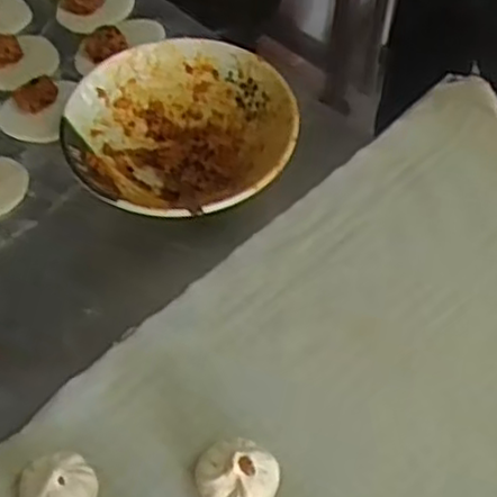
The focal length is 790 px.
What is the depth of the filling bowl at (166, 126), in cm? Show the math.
Endpoints: (60, 126), (299, 126)
Real size ≈ 23.4 cm
Size in the image = 299 − 60 = 239 px
Depth = focal length × real size ÷ size in the image = 790 × 23.4 ÷ 239 = 77.3 cm
